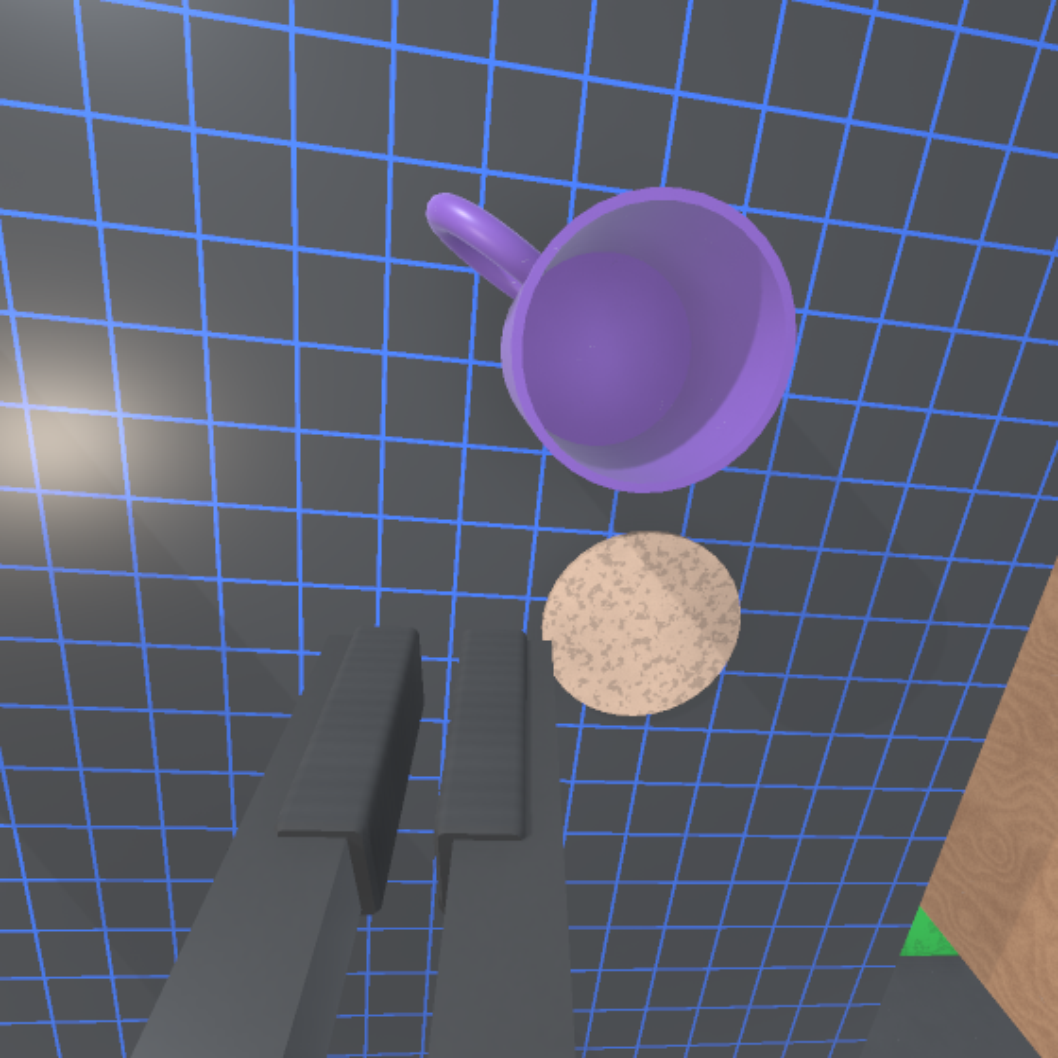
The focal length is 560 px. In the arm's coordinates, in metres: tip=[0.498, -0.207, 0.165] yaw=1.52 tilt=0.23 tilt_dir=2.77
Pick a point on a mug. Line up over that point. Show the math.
Mug: pixel (637, 331)
Going straight down, the gripper lands at: (467, 459)
Offset right in the picture ≈ 0.069 m
Offset up in the picture ≈ 0.055 m
Picture right, in the arm's axes = (cos(yaw), sin(yaw)) = (cos(1.52), sin(1.52)) = (0.051, 0.999)
Picture up, in the arm's axes = (-sin(yaw), cos(yaw)) = (-0.999, 0.051)
Move = offset right × picture right + offset up × picture up = 0.069 × (0.051, 0.999) + 0.055 × (-0.999, 0.051) = (-0.051, 0.072) m
Goal = tip + move = (0.498, -0.207) + (-0.051, 0.072) = (0.447, -0.135) m
Length of the move = √((-0.051)² + 0.072²) = 0.088 m
Lined up before moving (within 0.02 m)? 0.088 ≥ 0.02, so no
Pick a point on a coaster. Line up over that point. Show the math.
Coaster: pixel (641, 622)
Going straight down, the gripper lands at: (467, 459)
Offset right in the picture ≈ 0.083 m
Offset up in the picture ≈ -0.077 m
Picture right, in the arm's axes = (cos(yaw), sin(yaw)) = (cos(1.52), sin(1.52)) = (0.051, 0.999)
Picture up, in the arm's axes = (-sin(yaw), cos(yaw)) = (-0.999, 0.051)
Move = offset right × picture right + offset up × picture up = 0.083 × (0.051, 0.999) + (-0.077) × (-0.999, 0.051) = (0.081, 0.079) m
Goal = tip + move = (0.498, -0.207) + (0.081, 0.079) = (0.579, -0.128) m
Length of the move = √(0.081² + 0.079²) = 0.113 m
Lined up before moving (within 0.02 m)? 0.113 ≥ 0.02, so no
